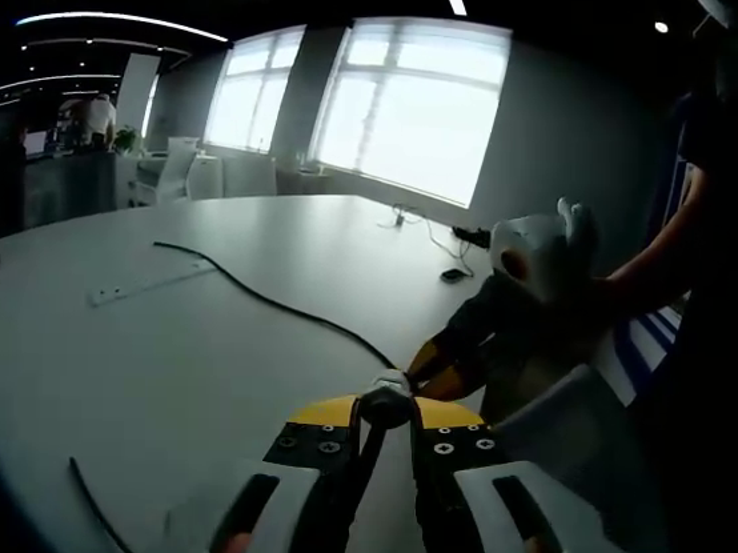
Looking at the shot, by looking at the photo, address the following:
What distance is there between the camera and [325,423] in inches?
3.52

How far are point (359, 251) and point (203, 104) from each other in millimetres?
5235

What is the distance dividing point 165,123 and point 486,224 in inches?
270.83

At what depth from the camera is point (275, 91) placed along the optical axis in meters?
3.102

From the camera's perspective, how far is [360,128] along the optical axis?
104.28 inches

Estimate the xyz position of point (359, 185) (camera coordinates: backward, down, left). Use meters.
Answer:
(-2.682, -0.892, 0.104)

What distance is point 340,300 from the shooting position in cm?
58.1

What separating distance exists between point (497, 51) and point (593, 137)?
1.174 meters

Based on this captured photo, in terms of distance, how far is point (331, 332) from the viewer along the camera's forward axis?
47.0 centimetres

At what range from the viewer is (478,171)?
217.0 cm

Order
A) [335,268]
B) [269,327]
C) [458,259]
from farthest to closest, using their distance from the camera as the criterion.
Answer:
1. [458,259]
2. [335,268]
3. [269,327]

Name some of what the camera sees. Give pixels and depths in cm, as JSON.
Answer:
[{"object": "gland", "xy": [385, 397], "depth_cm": 10.5}]

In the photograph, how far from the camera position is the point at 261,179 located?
1.874 metres

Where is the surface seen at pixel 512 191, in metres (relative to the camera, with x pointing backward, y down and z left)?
(-1.976, -0.684, -1.140)

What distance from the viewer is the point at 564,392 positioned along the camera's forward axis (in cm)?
24.5

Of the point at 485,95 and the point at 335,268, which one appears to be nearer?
the point at 335,268

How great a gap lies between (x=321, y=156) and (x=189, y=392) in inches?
121.45

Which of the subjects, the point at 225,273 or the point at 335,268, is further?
the point at 335,268
